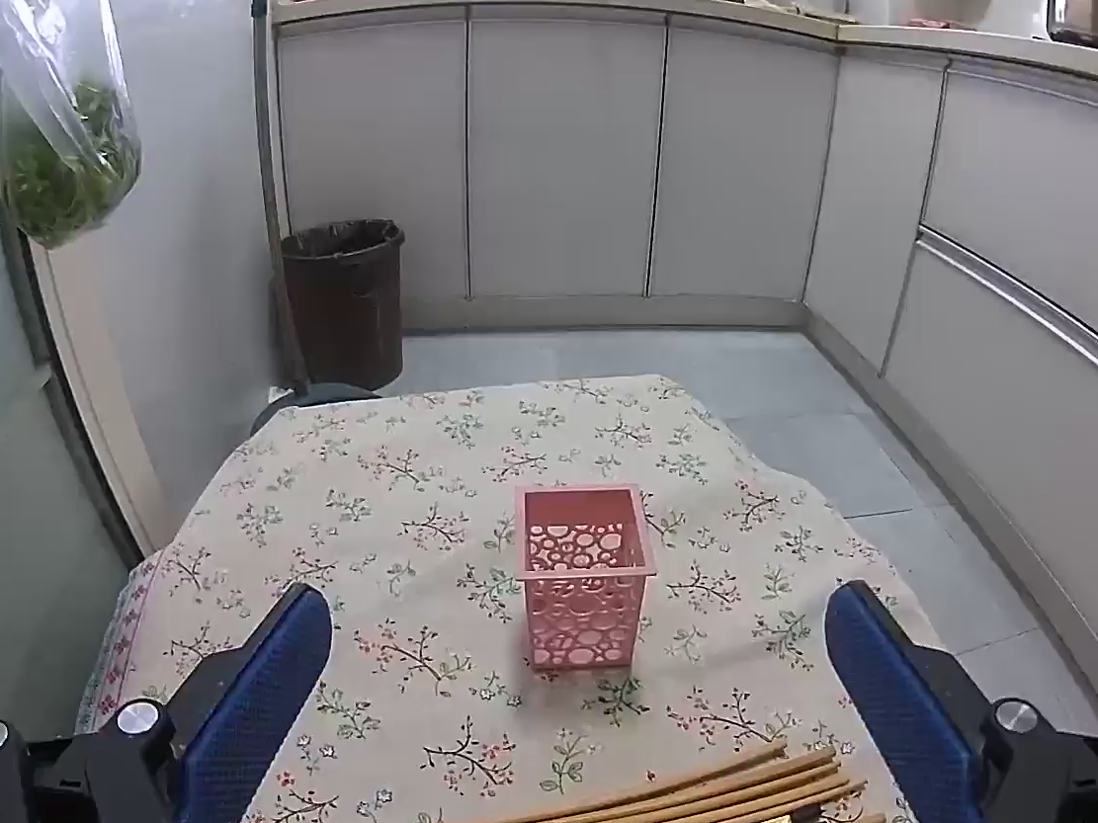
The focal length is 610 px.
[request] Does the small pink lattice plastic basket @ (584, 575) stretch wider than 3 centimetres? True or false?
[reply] true
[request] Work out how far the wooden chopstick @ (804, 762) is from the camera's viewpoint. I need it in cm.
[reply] 31.1 centimetres
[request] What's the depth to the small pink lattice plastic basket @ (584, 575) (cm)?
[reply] 32.4 centimetres
